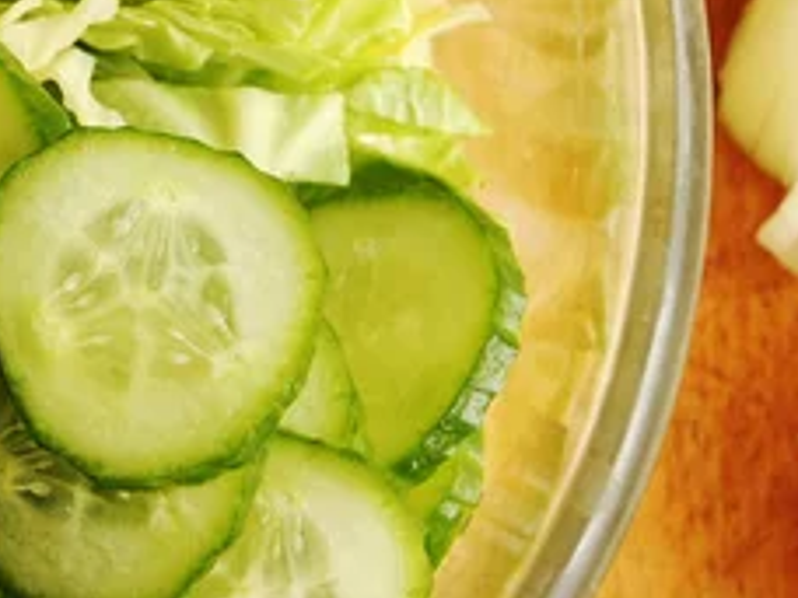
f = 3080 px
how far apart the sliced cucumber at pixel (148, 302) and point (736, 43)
16.5 centimeters
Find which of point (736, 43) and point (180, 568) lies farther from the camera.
point (736, 43)
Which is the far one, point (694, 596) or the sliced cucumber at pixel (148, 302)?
point (694, 596)
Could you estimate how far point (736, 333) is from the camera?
50.0 centimeters
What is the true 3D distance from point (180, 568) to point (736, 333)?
15.9 centimeters
